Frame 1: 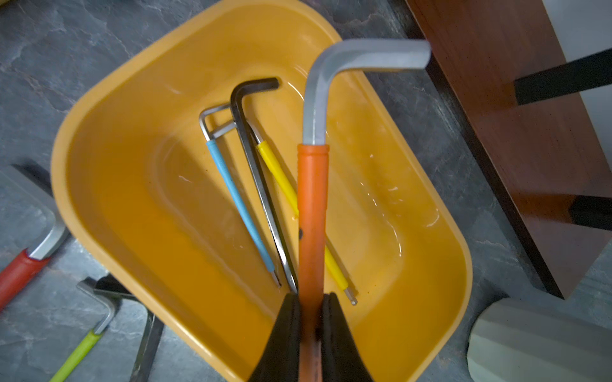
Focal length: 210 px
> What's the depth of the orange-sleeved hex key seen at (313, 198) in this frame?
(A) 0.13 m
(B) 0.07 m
B
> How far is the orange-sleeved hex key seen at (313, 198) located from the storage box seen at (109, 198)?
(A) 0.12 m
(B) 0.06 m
A
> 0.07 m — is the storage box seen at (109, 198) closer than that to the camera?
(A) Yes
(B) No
B
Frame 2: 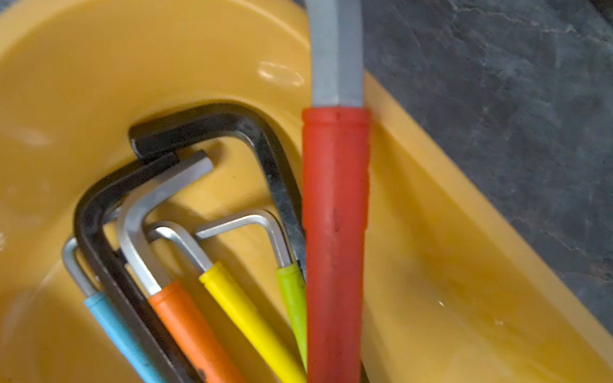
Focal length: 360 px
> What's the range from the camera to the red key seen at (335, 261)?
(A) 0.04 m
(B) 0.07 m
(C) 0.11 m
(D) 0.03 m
B
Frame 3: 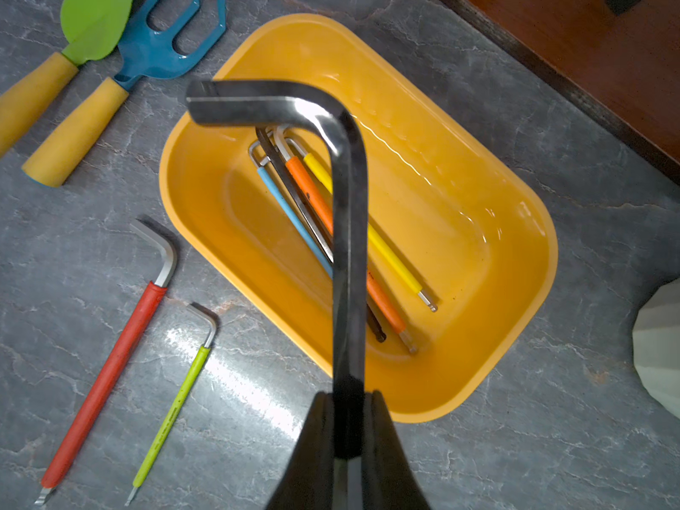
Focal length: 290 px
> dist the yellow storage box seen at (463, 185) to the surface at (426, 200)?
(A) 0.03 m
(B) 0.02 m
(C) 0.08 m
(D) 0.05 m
A
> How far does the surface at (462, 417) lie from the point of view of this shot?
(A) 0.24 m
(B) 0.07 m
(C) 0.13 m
A
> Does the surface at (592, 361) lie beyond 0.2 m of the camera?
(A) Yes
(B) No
A
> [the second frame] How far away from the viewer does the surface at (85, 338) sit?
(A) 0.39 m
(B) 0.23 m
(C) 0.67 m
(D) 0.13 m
D
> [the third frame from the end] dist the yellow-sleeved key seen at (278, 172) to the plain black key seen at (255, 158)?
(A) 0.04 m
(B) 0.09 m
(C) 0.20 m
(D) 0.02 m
D
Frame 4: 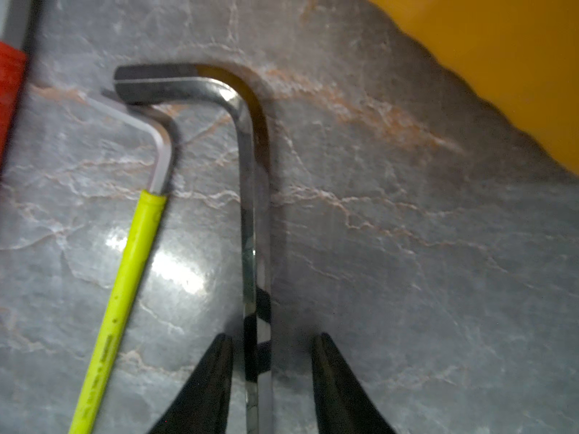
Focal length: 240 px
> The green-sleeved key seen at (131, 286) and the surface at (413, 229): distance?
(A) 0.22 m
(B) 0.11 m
B
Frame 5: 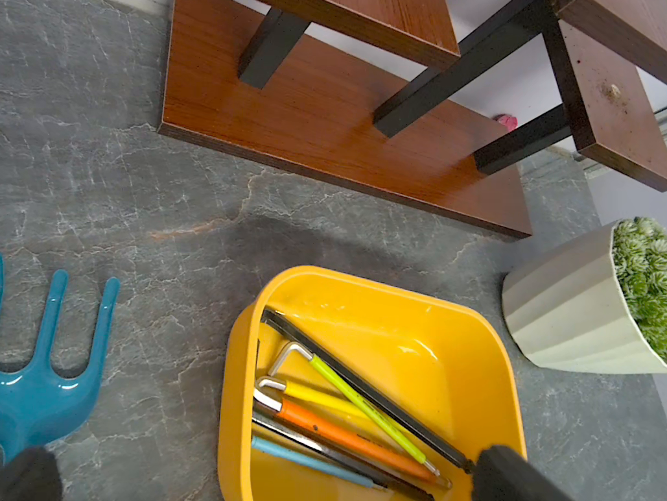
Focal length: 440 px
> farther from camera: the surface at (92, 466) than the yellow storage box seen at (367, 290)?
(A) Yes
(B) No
B
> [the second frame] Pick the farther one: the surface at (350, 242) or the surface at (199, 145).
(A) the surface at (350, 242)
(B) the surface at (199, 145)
B
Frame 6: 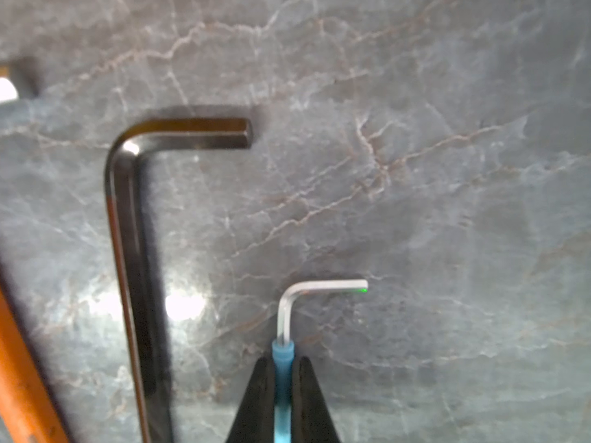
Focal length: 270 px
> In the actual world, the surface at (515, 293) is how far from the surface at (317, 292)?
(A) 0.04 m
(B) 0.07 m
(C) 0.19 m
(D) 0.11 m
B
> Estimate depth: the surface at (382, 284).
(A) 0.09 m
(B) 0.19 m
A
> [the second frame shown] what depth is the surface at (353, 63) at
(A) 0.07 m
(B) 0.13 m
A
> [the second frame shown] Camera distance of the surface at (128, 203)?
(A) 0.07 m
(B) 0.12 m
B
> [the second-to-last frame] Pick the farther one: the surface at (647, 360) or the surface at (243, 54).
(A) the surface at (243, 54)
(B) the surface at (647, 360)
B
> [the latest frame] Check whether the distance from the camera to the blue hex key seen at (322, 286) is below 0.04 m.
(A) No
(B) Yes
A
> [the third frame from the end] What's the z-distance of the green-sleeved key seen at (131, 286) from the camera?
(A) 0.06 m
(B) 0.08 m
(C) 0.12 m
B
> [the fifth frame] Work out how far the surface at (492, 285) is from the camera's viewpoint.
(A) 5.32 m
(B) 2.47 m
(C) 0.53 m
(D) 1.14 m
C
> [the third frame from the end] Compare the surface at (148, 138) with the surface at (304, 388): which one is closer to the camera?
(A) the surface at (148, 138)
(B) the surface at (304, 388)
A
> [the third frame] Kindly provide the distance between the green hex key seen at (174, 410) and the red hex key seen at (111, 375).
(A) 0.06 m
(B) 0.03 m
A
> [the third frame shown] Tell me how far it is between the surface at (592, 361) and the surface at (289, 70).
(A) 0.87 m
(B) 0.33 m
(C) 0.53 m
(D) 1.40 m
B
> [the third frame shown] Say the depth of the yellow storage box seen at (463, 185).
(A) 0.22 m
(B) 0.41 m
A
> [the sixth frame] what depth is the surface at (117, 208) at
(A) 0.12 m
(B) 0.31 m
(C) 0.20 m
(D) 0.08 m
D
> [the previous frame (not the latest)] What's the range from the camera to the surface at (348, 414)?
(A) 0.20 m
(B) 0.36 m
B
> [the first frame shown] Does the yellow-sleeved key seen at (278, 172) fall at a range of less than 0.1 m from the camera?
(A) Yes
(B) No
B
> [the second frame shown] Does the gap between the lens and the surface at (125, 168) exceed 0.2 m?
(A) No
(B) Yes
A
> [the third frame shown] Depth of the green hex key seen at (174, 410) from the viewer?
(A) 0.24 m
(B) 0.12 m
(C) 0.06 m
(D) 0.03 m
A
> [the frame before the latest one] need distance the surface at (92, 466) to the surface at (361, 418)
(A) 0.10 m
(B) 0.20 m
B
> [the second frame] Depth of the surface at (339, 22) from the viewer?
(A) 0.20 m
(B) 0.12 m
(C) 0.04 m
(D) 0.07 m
D
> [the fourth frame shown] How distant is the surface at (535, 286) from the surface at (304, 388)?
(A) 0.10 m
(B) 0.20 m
A
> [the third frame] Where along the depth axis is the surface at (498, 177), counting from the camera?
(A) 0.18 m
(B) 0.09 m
A
